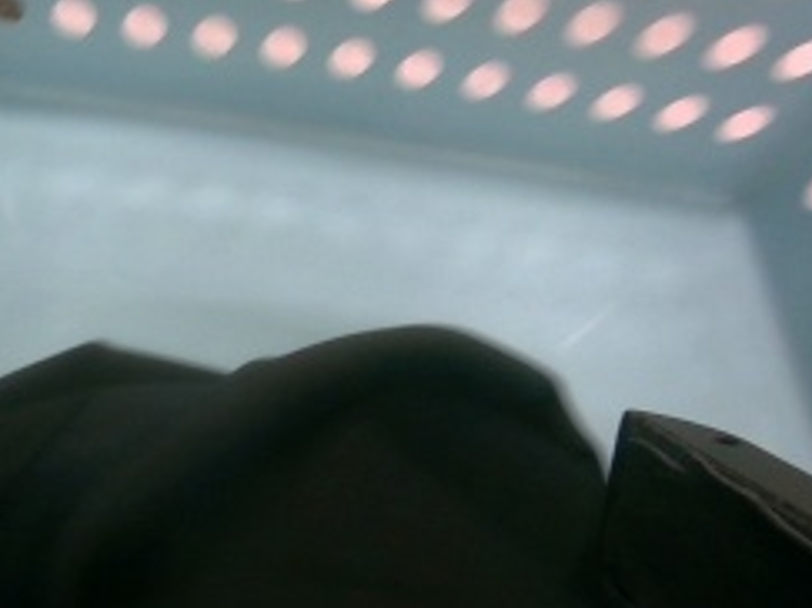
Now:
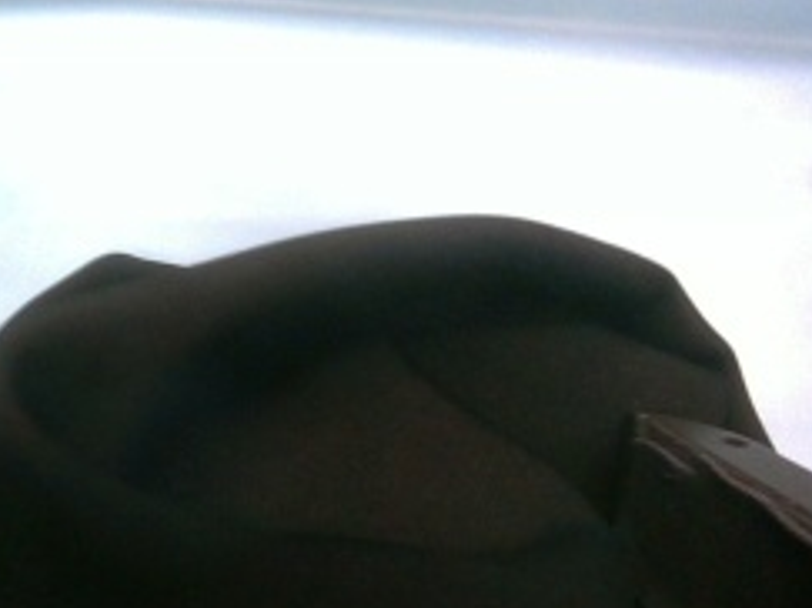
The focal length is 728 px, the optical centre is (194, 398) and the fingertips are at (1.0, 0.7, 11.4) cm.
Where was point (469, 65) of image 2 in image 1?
[403, 188]
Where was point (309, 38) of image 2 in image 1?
[266, 153]
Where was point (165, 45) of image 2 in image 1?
[139, 147]
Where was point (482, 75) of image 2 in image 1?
[414, 197]
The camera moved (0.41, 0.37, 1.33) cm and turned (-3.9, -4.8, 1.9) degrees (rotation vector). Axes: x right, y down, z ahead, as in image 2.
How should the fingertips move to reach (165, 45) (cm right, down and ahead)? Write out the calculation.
Match in image 1: (139, 147)
Lens distortion: small
With the camera's turn undone = (139, 147) rotated by (3.9, 4.8, -1.9) degrees = (190, 92)
Parallax in y = 92 - 45 = 47 px
Pixels from centre = 92 - 398 = -306 px
Depth = (focal length · move down - pixels from centre · move ahead) / parallax = (728 · 0.37 - (-306) · 1.33) / 47 = (269.36 - (-406.98)) / 47 = 676.34 / 47 = 14.4 cm
Right of the camera = (x - centre x) · depth / focal length = (165 - 194) · 14.4 / 728 = -0.6 cm
Down from the camera = (y - centre y) · depth / focal length = (45 - 398) · 14.4 / 728 = -7.0 cm
Offset = (right, down, depth) - fingertips = (-0.6, -7.0, 14.4) - (1.0, 0.7, 11.4) = (-1.6, -7.7, 3.0) cm
Would the fingertips close on that exact spot? no
